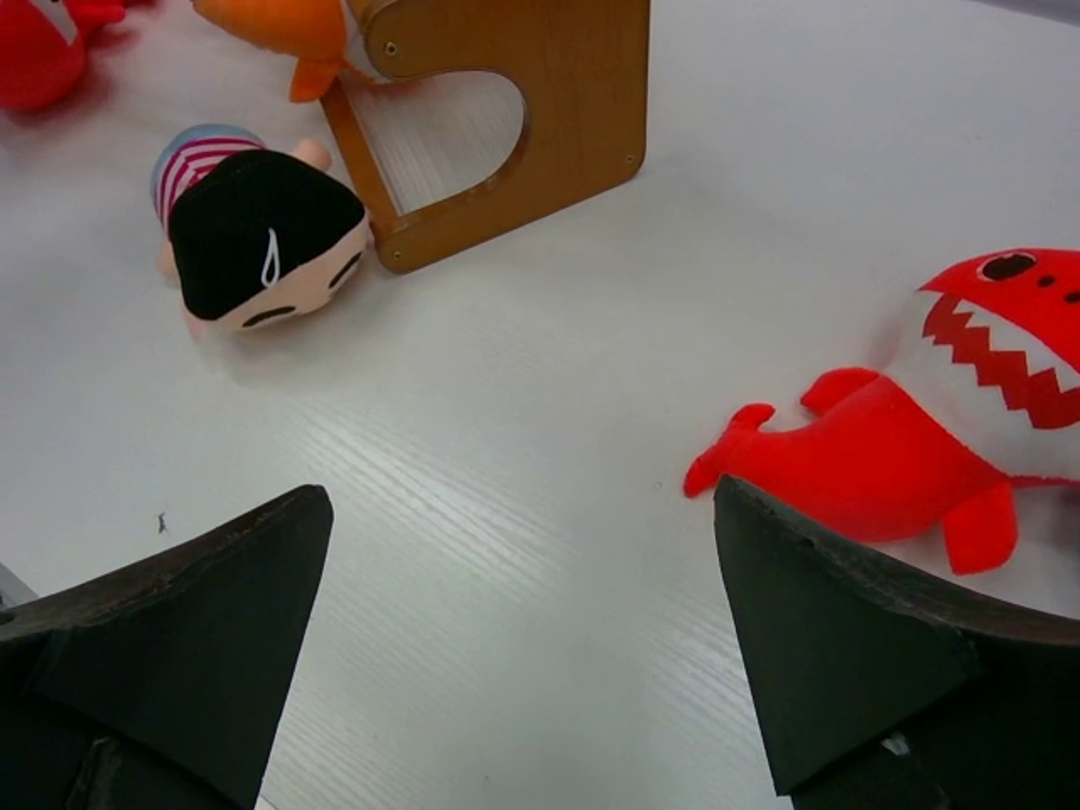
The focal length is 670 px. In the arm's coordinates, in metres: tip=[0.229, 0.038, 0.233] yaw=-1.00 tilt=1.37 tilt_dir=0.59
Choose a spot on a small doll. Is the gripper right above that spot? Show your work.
Small doll: at (264, 232)
Where the gripper would land: (577, 646)
Error right in the image ≈ -0.161 m
Error up in the image ≈ 0.205 m
Image right, in the arm's axes = (cos(yaw), sin(yaw)) = (cos(-1.00), sin(-1.00)) = (0.540, -0.841)
Image up, in the arm's axes = (-sin(yaw), cos(yaw)) = (0.841, 0.540)
Move = error right × image right + error up × image up = -0.161 × (0.540, -0.841) + 0.205 × (0.841, 0.540) = (0.085, 0.246) m
Goal = tip + move = (0.229, 0.038) + (0.085, 0.246) = (0.314, 0.284) m
Length of the move = √(0.085² + 0.246²) = 0.260 m
Lined up (within 0.02 m)? 0.260 ≥ 0.02, so no
